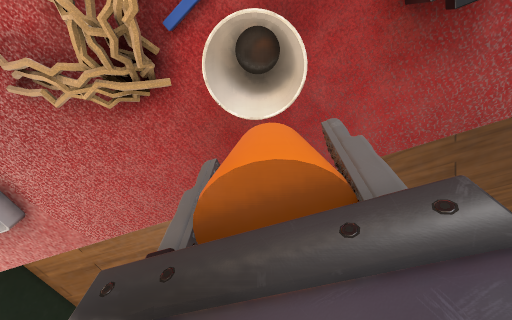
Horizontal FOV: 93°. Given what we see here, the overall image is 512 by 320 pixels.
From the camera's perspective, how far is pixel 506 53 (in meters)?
0.362

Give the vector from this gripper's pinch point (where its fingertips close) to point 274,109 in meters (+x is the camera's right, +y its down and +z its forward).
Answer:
(0.009, -0.048, 0.097)

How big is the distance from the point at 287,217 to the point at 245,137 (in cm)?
5.1

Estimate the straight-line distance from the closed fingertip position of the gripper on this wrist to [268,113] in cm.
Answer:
10.3

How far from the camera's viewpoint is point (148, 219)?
0.541 m

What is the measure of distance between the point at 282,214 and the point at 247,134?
5.5 cm

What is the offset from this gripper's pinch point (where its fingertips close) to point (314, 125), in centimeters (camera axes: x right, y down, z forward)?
(9.1, -5.6, 26.8)

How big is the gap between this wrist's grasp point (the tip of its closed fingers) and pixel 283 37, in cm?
19.9

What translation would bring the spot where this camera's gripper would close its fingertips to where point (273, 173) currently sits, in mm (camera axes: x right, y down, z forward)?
(-4, 9, -70)

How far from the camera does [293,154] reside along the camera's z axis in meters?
0.086

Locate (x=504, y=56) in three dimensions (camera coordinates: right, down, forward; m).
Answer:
(0.368, -0.153, 0.364)

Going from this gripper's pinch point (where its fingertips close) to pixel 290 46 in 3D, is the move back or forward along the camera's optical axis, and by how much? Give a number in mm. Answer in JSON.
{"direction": "forward", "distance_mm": 118}

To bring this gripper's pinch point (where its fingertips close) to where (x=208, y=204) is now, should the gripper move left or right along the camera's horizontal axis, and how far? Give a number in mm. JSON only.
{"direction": "left", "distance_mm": 28}

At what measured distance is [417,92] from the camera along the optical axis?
392 mm

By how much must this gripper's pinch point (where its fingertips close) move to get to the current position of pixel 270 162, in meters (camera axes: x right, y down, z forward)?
(-0.005, 0.005, -0.072)

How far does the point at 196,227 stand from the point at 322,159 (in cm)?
5.7

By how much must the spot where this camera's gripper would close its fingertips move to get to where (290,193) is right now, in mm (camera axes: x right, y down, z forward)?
(3, 16, -66)

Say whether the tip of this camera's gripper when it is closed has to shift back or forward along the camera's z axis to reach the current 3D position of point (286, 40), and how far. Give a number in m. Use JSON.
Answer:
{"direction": "forward", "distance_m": 0.127}

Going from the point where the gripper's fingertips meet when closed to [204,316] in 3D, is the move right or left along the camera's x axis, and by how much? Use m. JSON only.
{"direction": "left", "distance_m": 0.021}

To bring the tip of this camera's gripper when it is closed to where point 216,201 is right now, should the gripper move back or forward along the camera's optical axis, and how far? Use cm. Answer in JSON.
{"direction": "back", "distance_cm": 6.3}
